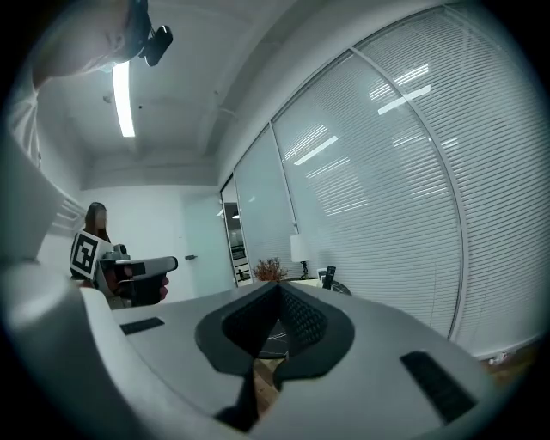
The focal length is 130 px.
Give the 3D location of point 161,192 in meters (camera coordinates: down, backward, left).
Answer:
(-0.520, -2.036, 2.326)

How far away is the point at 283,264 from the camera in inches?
51.14

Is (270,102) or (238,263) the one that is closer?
(270,102)

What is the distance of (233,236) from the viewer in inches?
109.33

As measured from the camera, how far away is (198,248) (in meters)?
2.27

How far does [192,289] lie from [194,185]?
213.0cm

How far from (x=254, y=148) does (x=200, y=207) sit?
1751mm

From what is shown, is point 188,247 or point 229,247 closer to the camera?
point 188,247

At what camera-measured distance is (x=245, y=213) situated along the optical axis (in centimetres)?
183.6

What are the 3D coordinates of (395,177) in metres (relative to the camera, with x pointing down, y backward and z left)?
(-0.225, -0.540, -0.633)

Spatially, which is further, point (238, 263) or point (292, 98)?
point (238, 263)

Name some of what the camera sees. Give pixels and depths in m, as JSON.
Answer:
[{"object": "remote", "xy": [328, 276], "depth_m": 0.615}]

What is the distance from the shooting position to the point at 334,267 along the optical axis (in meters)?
0.63

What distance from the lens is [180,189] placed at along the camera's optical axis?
7.501 feet

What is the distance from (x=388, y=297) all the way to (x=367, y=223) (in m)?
0.49

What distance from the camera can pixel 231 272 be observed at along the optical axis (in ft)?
8.42

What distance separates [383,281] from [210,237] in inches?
108.43

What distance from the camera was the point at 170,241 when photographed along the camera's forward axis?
1.99 metres
